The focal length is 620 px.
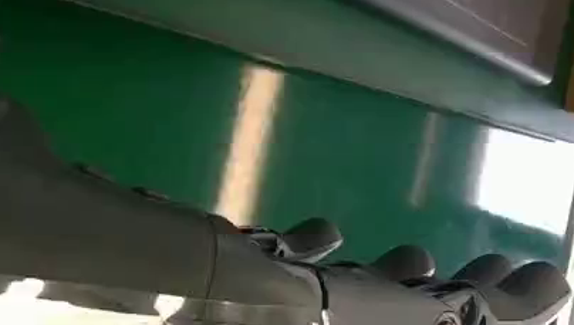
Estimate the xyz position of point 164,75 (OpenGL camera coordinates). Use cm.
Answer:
(-5.2, 3.9, -28.2)

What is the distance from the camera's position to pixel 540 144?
21.74 inches

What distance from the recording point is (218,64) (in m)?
0.30

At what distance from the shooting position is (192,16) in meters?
0.27

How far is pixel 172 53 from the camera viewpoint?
0.28 meters

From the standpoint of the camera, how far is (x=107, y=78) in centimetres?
26.7

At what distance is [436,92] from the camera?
411mm

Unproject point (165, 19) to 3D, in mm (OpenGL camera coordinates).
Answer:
(-49, 59, -262)

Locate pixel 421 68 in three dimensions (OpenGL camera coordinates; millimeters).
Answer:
(87, 60, -387)

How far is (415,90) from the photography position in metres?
0.39

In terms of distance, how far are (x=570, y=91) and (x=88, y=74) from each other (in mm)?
445

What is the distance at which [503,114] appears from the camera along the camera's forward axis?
482mm

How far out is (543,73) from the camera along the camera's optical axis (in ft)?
1.47
